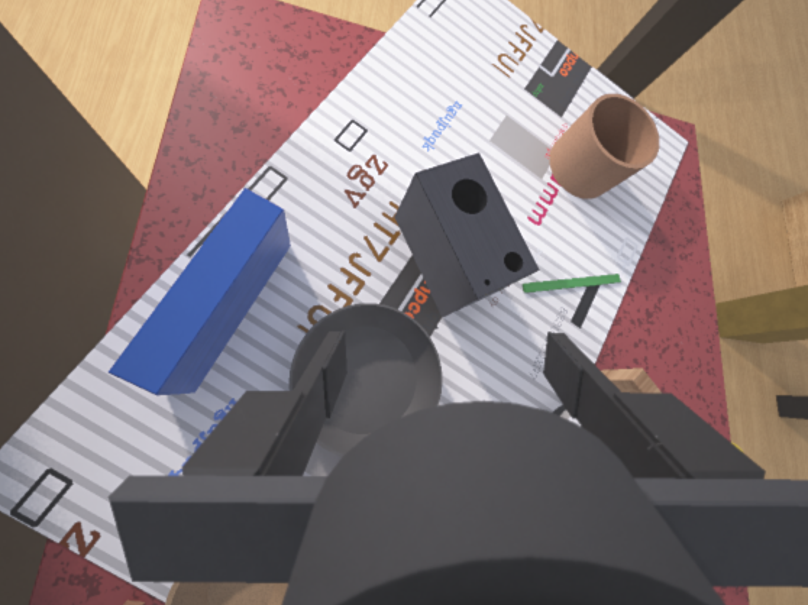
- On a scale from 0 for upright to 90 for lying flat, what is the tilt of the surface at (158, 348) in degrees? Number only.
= 90
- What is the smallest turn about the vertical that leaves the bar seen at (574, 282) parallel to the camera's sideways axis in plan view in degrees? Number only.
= 9
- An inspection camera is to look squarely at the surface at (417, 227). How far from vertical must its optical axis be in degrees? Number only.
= 90
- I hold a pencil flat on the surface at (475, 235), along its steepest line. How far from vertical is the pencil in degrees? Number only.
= 90
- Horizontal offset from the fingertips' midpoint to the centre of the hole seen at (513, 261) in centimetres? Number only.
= 11.9
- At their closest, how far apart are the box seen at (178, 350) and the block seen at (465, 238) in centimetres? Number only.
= 9.6
